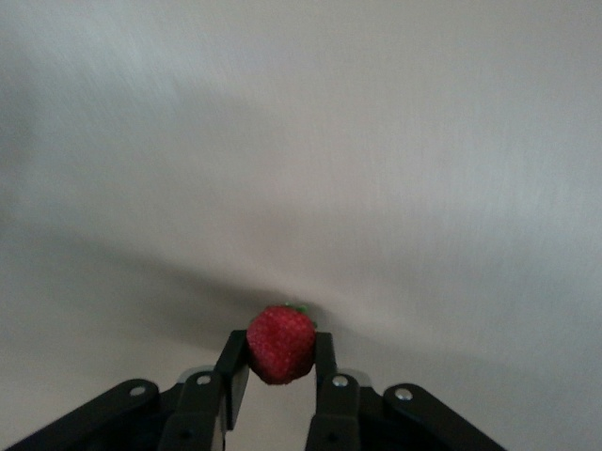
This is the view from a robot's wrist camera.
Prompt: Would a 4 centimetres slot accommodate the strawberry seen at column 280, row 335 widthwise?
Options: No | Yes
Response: Yes

